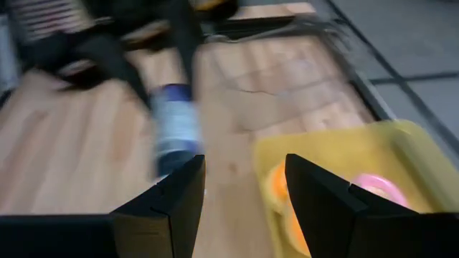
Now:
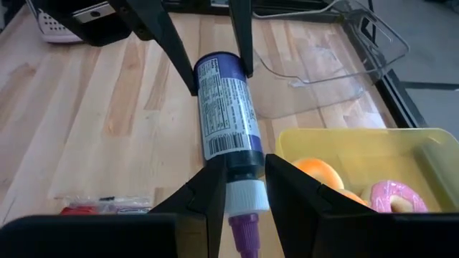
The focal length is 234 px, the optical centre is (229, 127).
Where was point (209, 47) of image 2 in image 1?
hidden
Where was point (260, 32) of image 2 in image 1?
[240, 53]
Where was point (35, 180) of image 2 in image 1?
[51, 209]
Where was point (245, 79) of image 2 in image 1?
[192, 105]
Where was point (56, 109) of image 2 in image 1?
[65, 145]
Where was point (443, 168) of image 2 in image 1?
[416, 157]
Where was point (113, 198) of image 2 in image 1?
hidden
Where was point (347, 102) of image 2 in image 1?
[326, 107]
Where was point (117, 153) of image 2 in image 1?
[118, 177]
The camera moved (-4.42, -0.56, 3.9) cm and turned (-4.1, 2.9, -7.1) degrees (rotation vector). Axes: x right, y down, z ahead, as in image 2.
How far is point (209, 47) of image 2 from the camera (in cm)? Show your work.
Match in image 1: hidden, so can't triangulate
Depth: about 47.7 cm
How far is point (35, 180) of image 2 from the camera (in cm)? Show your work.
Match in image 1: (51, 209)
Lens distortion: small
Without the rotation = (51, 209) rotated by (4.1, -2.9, 7.1) degrees = (27, 170)
Shift in y = 170 - 180 = -10 px
Pixels from centre = 170 - 127 = 43 px
Depth = (focal length * move down - pixels from centre * move ahead) / shift = (234 * (-0.56) - 43 * 3.9) / (-10) = (-131.04 - 167.7) / (-10) = -298.74 / (-10) = 29.9 cm
